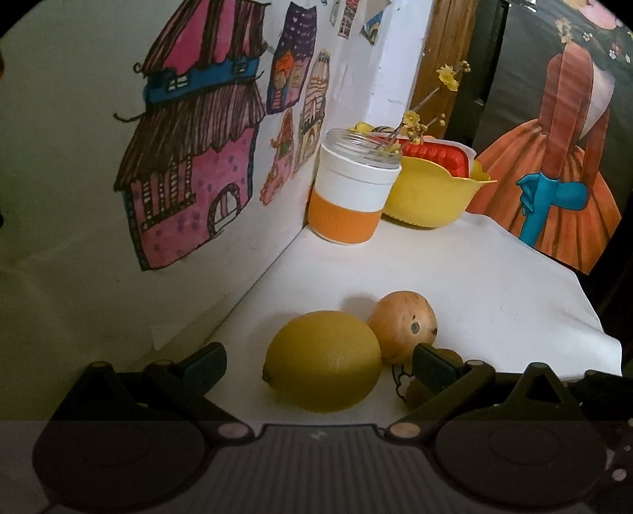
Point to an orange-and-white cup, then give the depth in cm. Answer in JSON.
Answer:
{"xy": [354, 190], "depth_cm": 27.1}

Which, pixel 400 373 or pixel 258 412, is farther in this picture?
pixel 400 373

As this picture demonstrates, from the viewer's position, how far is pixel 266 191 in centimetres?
16.3

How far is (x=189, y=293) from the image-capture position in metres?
0.13

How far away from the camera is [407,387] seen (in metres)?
0.18

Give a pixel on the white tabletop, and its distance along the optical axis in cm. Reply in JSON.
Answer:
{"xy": [495, 285], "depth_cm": 31.9}

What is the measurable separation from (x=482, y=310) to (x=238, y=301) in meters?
0.24

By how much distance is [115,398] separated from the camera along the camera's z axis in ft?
0.20

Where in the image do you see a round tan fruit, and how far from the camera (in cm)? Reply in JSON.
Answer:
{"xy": [404, 324], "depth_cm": 17.8}

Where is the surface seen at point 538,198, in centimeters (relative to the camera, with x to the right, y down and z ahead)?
(61.5, -21.1, 63.3)

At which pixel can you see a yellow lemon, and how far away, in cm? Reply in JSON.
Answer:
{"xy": [323, 360], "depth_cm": 12.7}

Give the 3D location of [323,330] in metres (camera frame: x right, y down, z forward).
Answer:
(0.002, 0.027, 0.136)

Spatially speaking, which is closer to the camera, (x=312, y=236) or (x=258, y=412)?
(x=258, y=412)

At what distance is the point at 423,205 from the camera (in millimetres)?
340

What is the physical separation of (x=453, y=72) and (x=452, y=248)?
9.19 inches

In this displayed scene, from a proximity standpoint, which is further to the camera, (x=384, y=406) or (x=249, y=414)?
(x=384, y=406)

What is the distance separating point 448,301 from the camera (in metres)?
0.28

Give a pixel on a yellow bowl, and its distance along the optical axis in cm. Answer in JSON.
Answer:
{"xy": [431, 194], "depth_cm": 32.2}

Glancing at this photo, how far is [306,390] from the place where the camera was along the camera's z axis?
12.7cm

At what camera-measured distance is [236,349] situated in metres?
0.18

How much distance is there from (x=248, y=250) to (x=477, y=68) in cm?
73.7

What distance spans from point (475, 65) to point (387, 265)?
0.63 m
